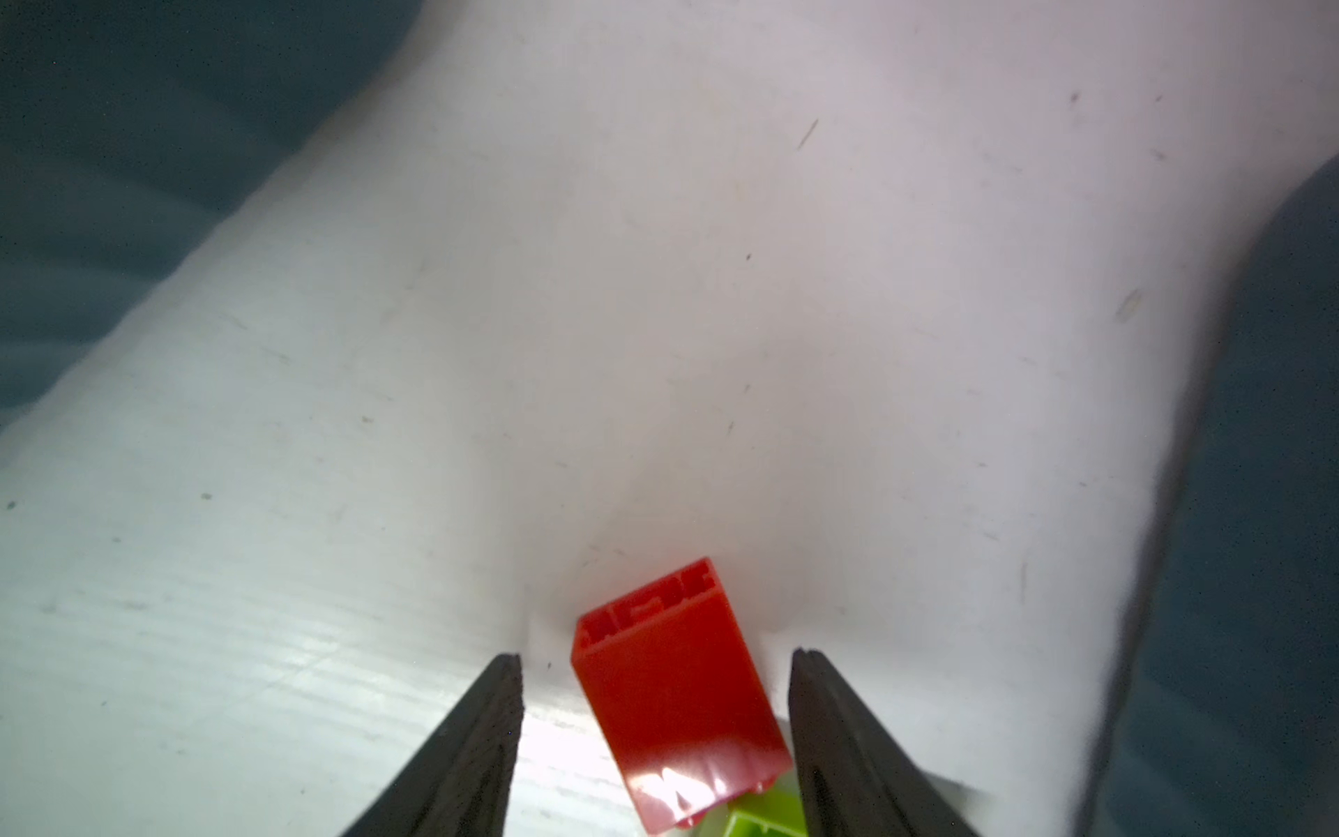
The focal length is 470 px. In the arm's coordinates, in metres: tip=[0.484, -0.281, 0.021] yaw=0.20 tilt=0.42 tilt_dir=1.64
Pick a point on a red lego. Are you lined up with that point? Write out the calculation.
Red lego: at (674, 696)
Where the gripper would land: (656, 684)
Offset right in the image ≈ 0.003 m
Offset up in the image ≈ -0.001 m
Image right, in the arm's axes = (cos(yaw), sin(yaw)) = (cos(0.20), sin(0.20)) = (0.980, 0.199)
Image up, in the arm's axes = (-sin(yaw), cos(yaw)) = (-0.199, 0.980)
Move = offset right × image right + offset up × image up = 0.003 × (0.980, 0.199) + (-0.001) × (-0.199, 0.980) = (0.003, 0.000) m
New position = tip + move = (0.484, -0.281) + (0.003, 0.000) = (0.487, -0.281) m
Length of the move = √(0.003² + 0.000²) = 0.003 m
Lined up (within 0.02 m)? 0.003 < 0.02, so yes
